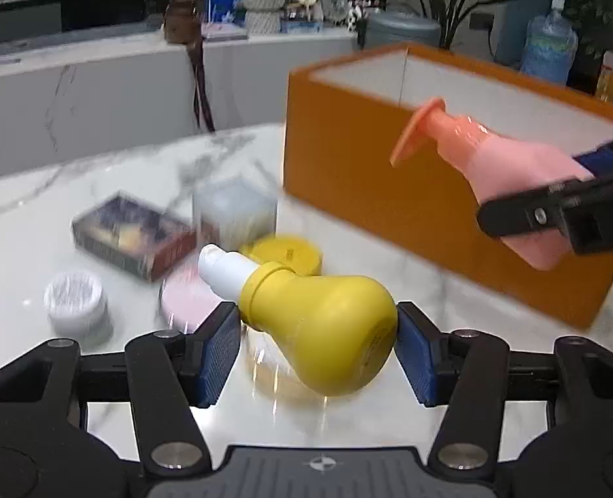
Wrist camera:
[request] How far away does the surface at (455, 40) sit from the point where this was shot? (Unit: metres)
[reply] Estimated at 2.098 m.
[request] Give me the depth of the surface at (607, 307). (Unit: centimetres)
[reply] That's 32.8 cm.
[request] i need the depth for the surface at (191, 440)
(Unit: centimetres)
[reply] 6.9 cm, roughly.
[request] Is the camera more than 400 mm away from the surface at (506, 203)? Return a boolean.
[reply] False
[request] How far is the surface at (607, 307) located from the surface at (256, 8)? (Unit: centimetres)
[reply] Around 142.7 cm, point to point.
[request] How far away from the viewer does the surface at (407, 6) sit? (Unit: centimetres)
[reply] 183.8 cm, roughly.
